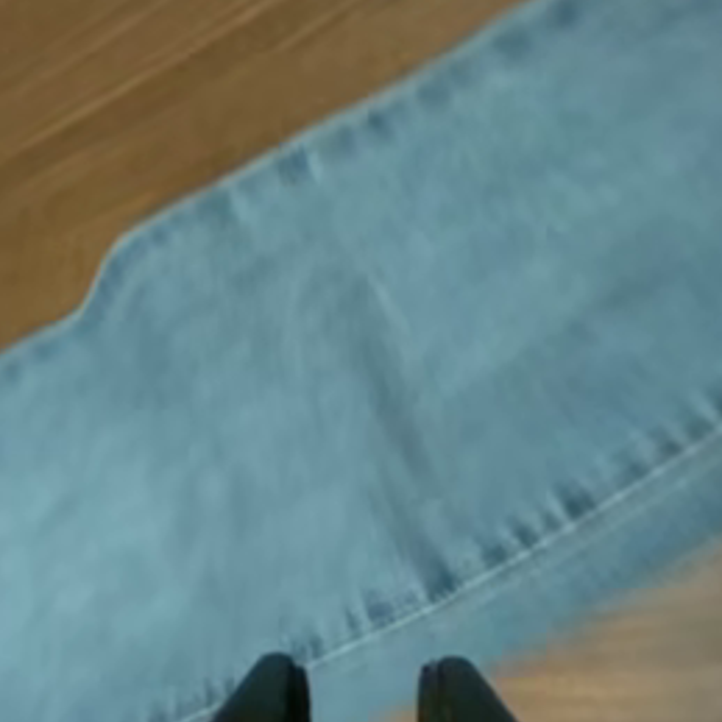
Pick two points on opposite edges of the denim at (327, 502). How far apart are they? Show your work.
Physical span ~ 16.9 cm
Edge pixels: (160, 215), (420, 661)
Span in pixels = sqrt((420 - 160)**2 + (661 - 215)**2) = 516 px
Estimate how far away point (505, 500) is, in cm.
24.8
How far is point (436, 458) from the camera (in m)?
0.259
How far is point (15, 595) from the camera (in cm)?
35.0
